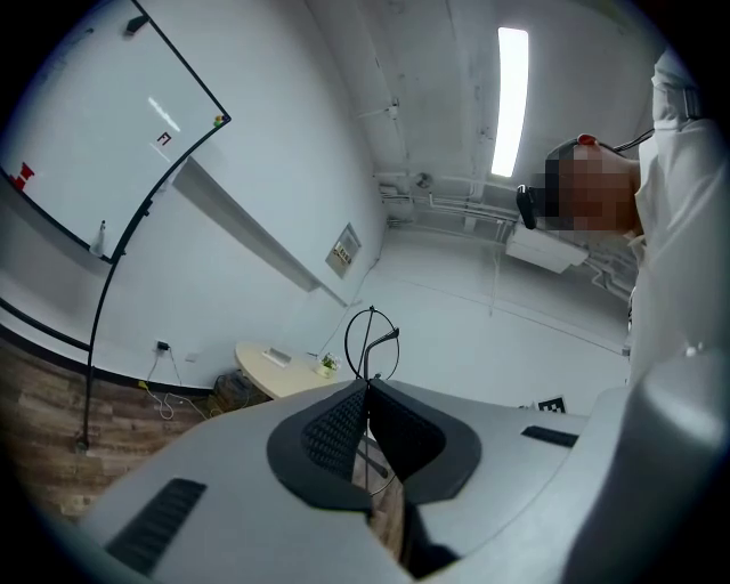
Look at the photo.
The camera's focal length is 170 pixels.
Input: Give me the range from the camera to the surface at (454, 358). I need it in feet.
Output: 6 feet.
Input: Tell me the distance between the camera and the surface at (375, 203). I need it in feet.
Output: 8 feet.
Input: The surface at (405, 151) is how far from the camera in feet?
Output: 5 feet.
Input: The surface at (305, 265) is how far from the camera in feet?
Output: 5 feet.
